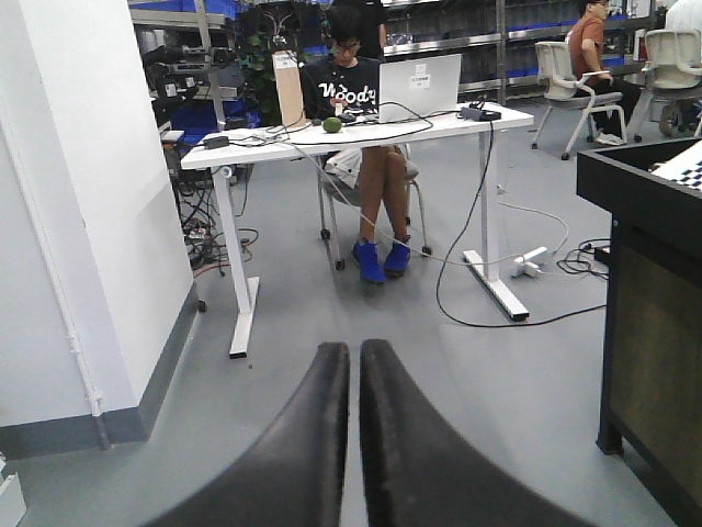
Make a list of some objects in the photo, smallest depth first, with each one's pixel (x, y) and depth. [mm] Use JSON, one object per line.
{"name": "black and white checkerboard", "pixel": [684, 169], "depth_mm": 1048}
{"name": "black power adapter", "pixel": [470, 112], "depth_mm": 1950}
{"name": "black power adapter", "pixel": [215, 142], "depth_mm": 1990}
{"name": "green round fruit", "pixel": [332, 124], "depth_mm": 2018}
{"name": "white laptop", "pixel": [408, 89], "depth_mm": 2023}
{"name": "white power strip", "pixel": [529, 264], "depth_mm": 2390}
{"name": "blue shoe", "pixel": [364, 253], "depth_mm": 2446}
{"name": "blue shoe", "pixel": [396, 262], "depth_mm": 2561}
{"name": "white office chair", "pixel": [342, 193], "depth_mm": 2572}

